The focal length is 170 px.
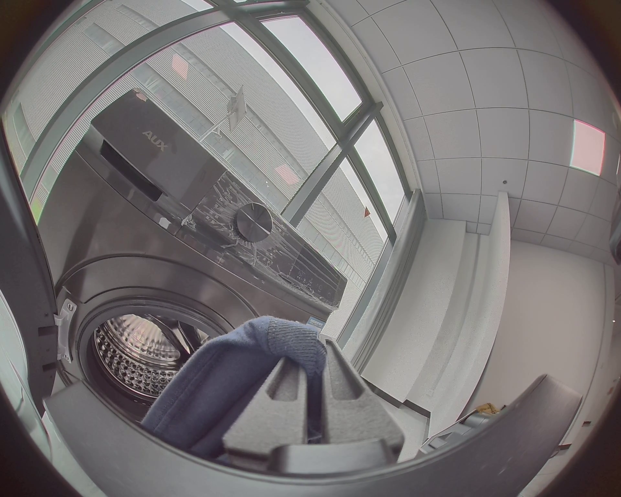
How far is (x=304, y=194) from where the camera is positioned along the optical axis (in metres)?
1.121

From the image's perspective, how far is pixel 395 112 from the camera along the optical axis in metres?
1.467

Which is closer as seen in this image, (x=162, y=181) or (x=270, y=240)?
(x=162, y=181)

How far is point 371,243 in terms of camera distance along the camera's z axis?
77.48 inches

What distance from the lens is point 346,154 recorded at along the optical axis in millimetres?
1260

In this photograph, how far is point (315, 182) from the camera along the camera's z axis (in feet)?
3.730

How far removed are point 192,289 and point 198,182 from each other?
0.155m

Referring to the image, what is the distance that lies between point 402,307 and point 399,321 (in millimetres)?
190

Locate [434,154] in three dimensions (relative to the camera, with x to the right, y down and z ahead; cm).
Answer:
(157.0, -117.4, 165.5)

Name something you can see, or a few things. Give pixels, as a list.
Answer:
- cloth (226,381)

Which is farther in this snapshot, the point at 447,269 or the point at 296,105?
the point at 447,269

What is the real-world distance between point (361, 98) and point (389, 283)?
212.9 centimetres

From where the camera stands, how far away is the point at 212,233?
21.3 centimetres

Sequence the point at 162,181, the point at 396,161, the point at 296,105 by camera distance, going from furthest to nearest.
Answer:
the point at 396,161, the point at 296,105, the point at 162,181

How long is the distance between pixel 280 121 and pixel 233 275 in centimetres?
122.5

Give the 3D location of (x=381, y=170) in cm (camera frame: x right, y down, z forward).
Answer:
(85.8, -94.2, 185.0)

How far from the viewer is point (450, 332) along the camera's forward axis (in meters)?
1.580

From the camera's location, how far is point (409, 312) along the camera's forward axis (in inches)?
78.71
